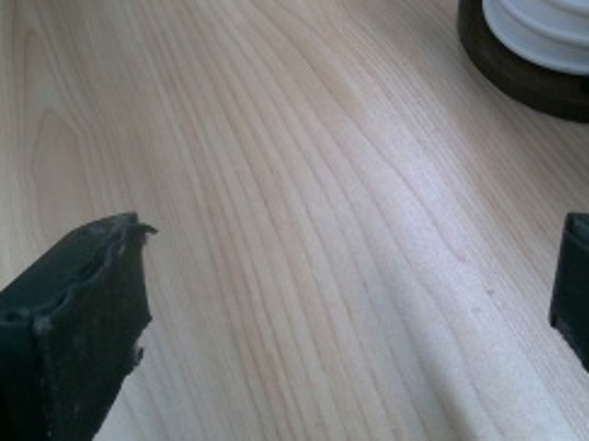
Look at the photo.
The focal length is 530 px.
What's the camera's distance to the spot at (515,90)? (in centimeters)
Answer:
19.9cm.
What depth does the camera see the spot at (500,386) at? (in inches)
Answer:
6.3in.
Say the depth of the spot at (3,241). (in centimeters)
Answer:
21.3cm.
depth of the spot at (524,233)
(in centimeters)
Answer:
17.9cm.
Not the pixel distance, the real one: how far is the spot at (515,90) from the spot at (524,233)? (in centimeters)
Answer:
5.8cm.
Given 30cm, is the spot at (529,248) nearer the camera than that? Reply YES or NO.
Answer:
YES.
